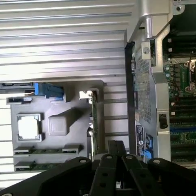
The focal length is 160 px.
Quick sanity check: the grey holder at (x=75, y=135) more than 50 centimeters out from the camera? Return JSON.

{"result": false}

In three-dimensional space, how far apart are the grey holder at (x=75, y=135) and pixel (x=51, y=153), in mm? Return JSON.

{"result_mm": 64}

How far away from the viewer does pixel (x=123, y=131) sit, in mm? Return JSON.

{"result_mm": 378}

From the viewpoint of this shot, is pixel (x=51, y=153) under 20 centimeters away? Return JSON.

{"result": false}

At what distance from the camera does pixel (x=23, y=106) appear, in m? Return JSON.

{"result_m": 0.377}

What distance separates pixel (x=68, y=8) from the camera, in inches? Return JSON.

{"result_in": 14.8}

